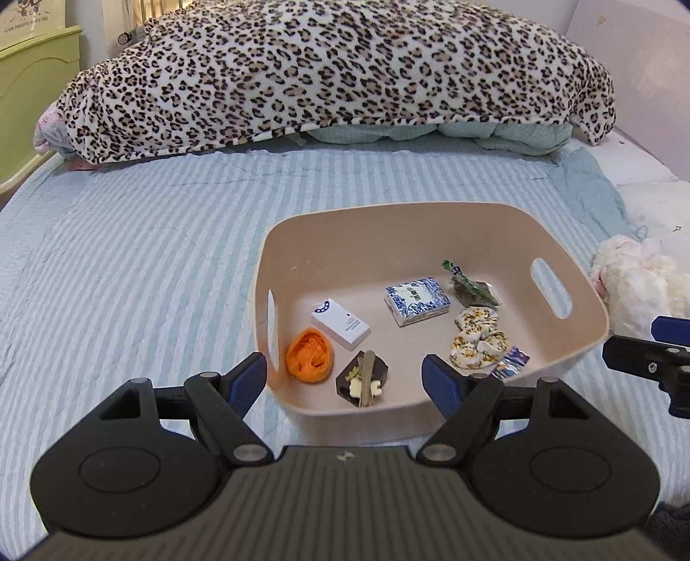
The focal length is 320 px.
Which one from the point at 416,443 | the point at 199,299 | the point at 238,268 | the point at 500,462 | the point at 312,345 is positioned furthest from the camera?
the point at 238,268

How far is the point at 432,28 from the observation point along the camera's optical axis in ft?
1.558

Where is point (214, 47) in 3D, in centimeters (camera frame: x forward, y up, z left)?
(49.6, 48.5, 27.4)

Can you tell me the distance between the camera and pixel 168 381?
0.287 m

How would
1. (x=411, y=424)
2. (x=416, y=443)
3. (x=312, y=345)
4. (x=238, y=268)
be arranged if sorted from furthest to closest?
(x=238, y=268)
(x=312, y=345)
(x=416, y=443)
(x=411, y=424)

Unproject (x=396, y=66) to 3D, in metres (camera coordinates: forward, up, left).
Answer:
(0.507, 0.406, -0.096)

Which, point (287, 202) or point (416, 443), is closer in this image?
point (416, 443)

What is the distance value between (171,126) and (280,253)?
50.3 cm

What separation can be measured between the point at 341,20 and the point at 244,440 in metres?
0.667

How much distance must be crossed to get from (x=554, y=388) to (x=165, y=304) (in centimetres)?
39.2

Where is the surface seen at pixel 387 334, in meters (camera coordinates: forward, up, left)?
(0.346, -0.057, -0.045)

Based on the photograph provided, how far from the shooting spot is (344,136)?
63.1cm

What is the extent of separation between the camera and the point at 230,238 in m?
0.437

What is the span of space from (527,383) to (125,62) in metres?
0.930

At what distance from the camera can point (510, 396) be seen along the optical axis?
8.5 cm

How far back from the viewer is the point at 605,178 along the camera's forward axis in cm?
55.1

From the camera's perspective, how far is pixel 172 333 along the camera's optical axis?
32.5cm

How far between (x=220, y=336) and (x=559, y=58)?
84.1 cm

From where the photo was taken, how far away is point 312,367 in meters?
0.299

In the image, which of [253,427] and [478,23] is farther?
[478,23]

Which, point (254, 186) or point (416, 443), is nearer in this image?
point (416, 443)

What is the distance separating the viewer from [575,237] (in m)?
0.474

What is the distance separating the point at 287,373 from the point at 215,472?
251 millimetres
